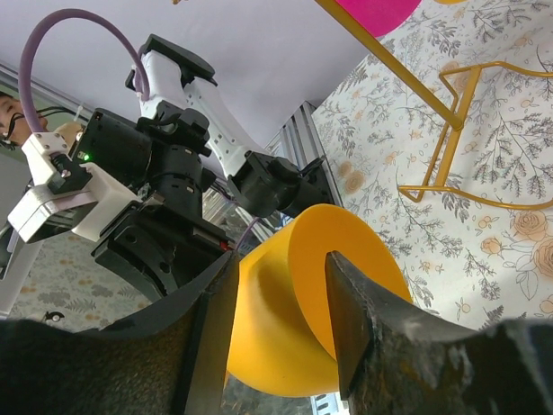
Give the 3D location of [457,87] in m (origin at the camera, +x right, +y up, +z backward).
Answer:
(0.238, 0.158, -0.457)

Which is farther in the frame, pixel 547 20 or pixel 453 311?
pixel 547 20

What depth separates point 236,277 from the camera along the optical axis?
0.13 metres

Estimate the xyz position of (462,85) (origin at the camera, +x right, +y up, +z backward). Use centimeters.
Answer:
(24.3, 15.8, -45.1)

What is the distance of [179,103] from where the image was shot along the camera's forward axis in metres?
0.47

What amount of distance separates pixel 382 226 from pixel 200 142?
0.830 ft

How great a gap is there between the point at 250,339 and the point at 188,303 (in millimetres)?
64

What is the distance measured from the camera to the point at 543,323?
0.03 m

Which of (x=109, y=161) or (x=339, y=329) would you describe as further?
(x=109, y=161)

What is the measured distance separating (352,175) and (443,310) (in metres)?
0.26

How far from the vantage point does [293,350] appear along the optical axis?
0.13 meters

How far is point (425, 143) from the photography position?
46.0 centimetres

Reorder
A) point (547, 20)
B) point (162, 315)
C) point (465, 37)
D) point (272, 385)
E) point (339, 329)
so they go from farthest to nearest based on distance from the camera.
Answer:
1. point (465, 37)
2. point (547, 20)
3. point (272, 385)
4. point (339, 329)
5. point (162, 315)

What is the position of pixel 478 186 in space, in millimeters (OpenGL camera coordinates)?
(220, 22, -375)

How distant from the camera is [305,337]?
0.13 m

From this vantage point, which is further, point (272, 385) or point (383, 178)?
point (383, 178)

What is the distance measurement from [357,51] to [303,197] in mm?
377

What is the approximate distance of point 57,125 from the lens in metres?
0.74

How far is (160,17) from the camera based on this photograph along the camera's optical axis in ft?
2.09

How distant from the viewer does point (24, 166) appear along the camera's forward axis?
2321 millimetres

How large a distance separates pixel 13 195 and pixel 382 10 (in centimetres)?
245.7

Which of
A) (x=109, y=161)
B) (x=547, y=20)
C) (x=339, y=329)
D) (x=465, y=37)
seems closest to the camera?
(x=339, y=329)

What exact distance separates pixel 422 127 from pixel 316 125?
0.857ft
